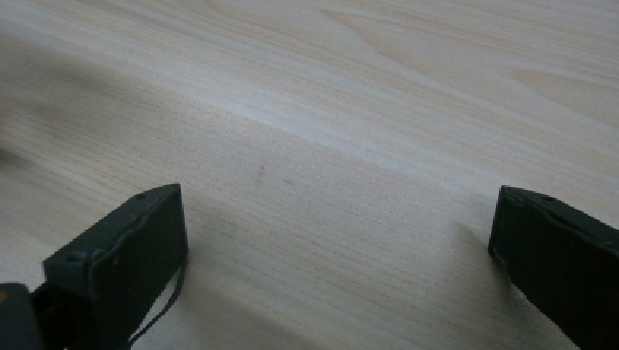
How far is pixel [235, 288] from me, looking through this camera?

about 9.3 cm

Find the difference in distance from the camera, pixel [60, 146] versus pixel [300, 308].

about 2.4 cm

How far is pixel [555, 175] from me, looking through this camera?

about 11.1 cm

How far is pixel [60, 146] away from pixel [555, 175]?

about 17.8 cm

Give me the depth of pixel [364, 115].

about 12.2 cm

